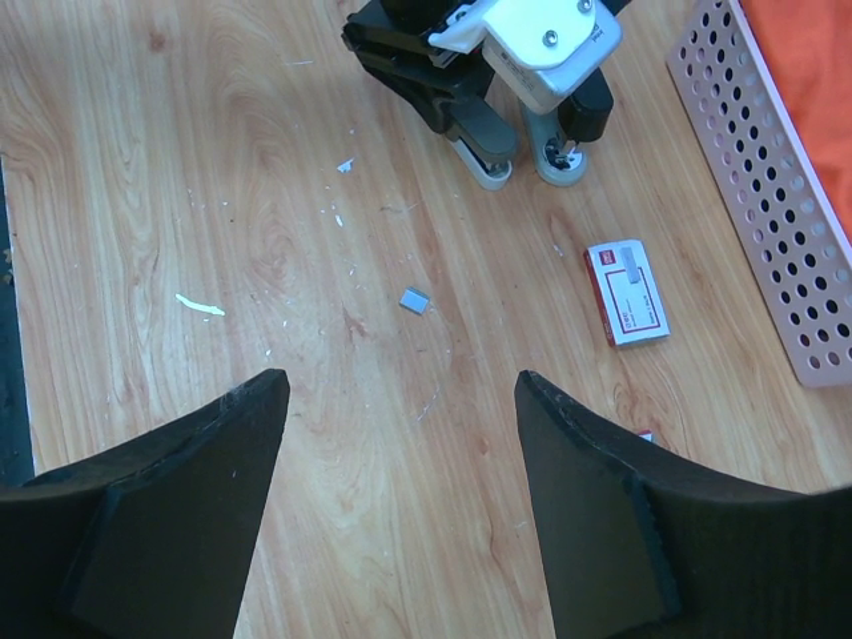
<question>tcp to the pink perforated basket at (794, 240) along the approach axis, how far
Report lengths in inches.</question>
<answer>6.3 inches or so.</answer>
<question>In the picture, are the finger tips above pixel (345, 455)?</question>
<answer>Yes.</answer>
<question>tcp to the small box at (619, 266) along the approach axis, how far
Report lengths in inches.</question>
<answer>6.6 inches or so.</answer>
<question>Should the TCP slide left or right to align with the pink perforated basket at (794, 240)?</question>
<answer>Right, I think.</answer>
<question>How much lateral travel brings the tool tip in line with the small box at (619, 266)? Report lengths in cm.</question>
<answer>I'd say 13.8 centimeters right.</answer>
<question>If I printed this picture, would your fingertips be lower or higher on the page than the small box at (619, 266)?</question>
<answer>The fingertips are lower in the picture.</answer>
